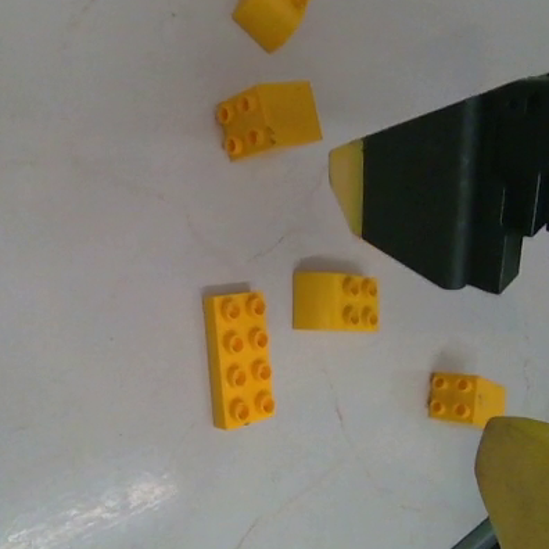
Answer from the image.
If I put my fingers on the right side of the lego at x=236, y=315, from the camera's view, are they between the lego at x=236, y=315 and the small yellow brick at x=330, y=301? Yes.
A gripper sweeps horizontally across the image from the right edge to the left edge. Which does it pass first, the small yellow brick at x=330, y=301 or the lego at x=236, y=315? The small yellow brick.
